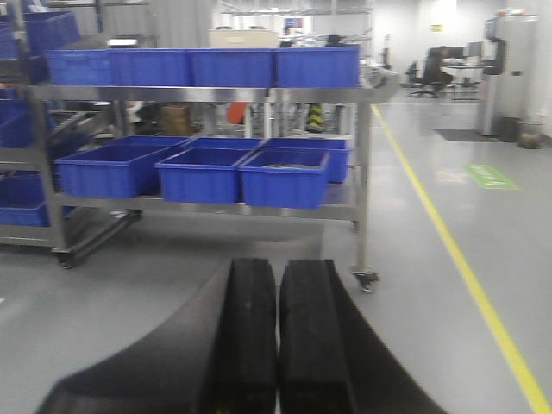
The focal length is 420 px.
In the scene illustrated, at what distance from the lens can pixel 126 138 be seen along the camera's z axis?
2.46 m

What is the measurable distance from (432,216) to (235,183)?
4.870 ft

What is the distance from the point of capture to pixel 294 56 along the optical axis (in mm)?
1695

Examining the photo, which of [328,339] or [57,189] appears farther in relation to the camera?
[57,189]

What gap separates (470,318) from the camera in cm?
165.6

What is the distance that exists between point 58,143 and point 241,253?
1058mm

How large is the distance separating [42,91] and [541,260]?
7.941 feet

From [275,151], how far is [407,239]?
895 mm

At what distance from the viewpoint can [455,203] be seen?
2.87 m

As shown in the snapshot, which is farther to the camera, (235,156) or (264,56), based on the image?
(235,156)

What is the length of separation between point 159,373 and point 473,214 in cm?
292.2

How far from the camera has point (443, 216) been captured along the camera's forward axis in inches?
104.47

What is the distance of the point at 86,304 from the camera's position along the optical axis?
185.6 cm

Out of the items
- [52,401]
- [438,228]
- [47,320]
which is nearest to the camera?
[52,401]

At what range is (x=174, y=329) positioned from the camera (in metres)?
0.08

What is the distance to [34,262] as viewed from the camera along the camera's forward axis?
2.25m

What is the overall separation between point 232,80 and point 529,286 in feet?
5.09

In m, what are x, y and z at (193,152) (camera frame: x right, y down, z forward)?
(-0.371, -0.182, 2.194)

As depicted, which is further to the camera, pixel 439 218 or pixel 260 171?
pixel 439 218

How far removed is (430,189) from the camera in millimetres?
3162

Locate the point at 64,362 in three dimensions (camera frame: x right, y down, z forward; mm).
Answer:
(-702, 612, 1497)

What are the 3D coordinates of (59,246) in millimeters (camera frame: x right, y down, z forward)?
(-1005, 286, 2089)

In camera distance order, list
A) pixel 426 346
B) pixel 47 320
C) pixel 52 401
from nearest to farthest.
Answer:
pixel 52 401 < pixel 426 346 < pixel 47 320
